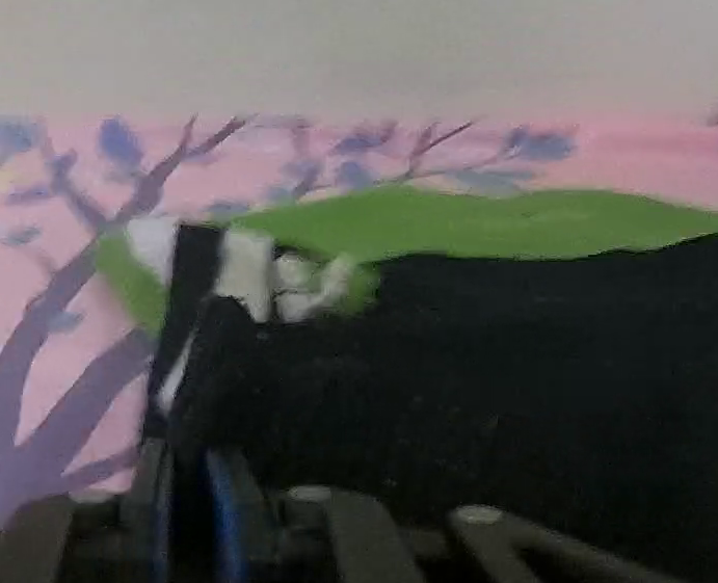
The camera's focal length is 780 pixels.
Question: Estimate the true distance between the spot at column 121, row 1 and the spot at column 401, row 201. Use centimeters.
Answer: My estimate is 21.1cm.

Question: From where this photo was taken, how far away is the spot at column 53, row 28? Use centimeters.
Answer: Looks like 43.5cm.

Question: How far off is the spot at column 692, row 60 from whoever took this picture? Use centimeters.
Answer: Around 52.0cm.

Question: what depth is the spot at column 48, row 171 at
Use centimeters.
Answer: Around 41.6cm.

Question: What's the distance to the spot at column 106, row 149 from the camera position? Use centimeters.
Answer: Its depth is about 44.8cm.

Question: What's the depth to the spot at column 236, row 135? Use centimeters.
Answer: Roughly 48.0cm.

